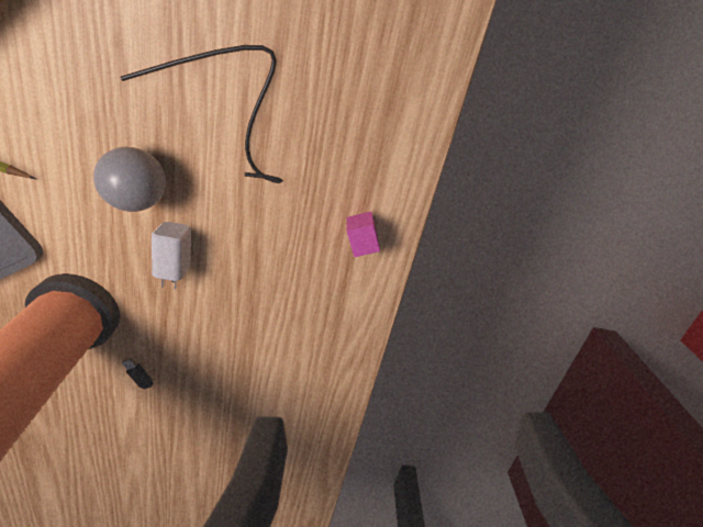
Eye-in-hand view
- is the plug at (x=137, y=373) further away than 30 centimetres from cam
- Yes
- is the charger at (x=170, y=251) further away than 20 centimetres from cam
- Yes
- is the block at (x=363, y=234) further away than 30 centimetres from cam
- Yes
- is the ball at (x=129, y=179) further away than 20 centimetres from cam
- Yes
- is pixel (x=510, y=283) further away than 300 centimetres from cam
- No
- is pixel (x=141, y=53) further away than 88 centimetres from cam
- No
